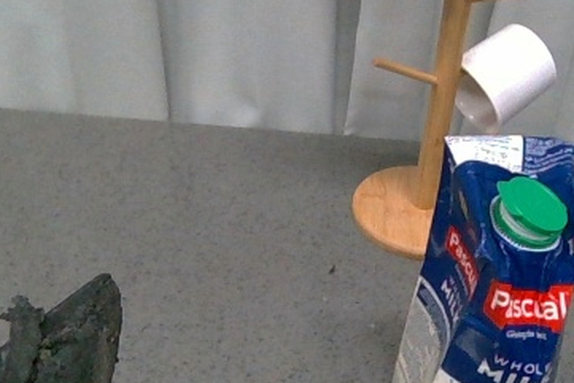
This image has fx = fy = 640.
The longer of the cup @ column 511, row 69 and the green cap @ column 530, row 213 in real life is the cup.
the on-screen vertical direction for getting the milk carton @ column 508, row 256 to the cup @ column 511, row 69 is up
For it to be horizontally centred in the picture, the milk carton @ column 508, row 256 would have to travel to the left.
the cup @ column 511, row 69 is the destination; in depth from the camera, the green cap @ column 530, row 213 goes farther
